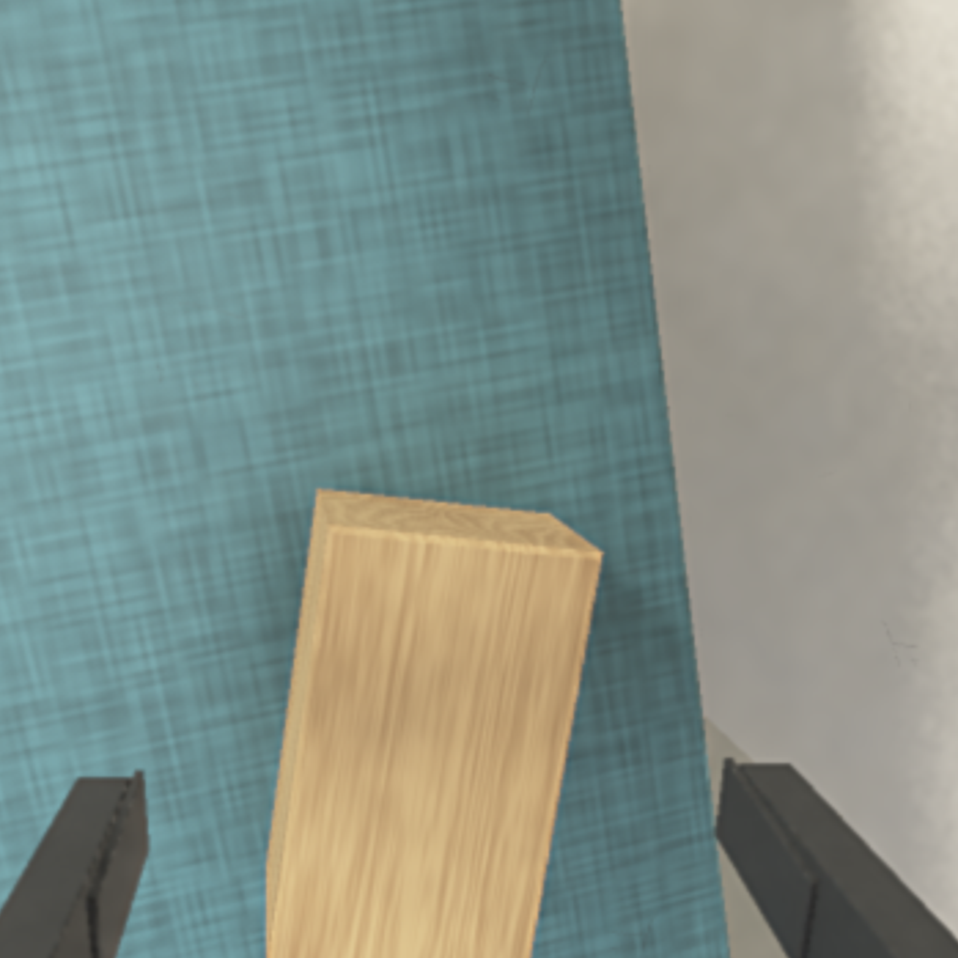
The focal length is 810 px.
What side-to-side motion aligns the claw with the surface at [259, 594]? Give it in millimetres.

28 to the left

remaining gripper advance to the block? Give it in millimetres.

41

how far r the fingers from the surface at [470, 940]
Give it in millimetres.

73

Along the gripper's forward direction, how far do the fingertips have left to the surface at [259, 594]? Give it in millimetres.

69

